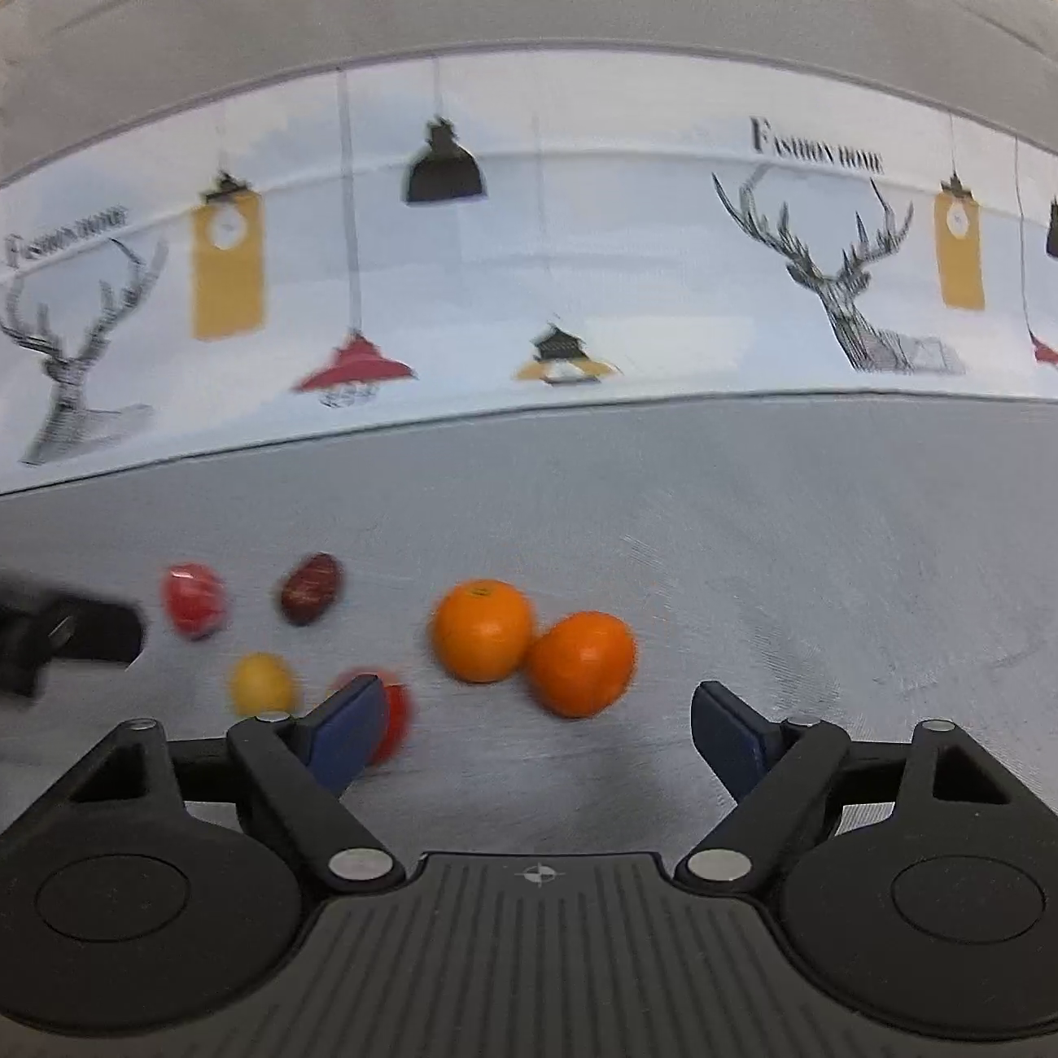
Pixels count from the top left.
(1) If this photo were rotated 180 degrees, would the orange at (481, 630) end up to the left or right of the small yellow fruit at (264, 684)?
Solution: left
(2) With x set to the small yellow fruit at (264, 684)'s center column, would img[:, x:] contain the orange at (481, 630)'s center?
Solution: yes
